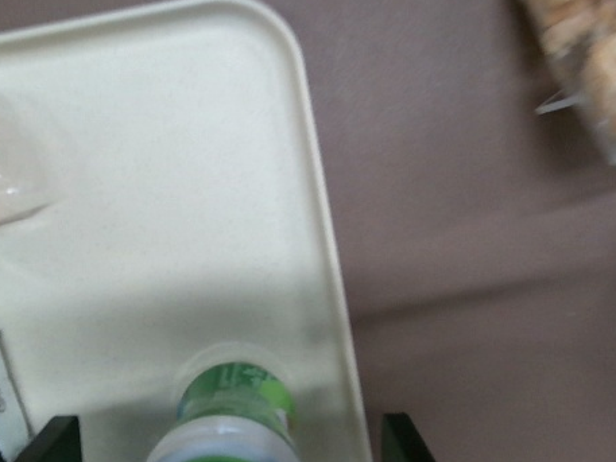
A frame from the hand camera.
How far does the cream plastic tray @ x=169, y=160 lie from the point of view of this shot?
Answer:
222 mm.
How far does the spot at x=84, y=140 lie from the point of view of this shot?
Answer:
219 mm.
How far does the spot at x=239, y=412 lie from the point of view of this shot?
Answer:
163 mm.
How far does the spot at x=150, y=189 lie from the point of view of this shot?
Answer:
222 mm.
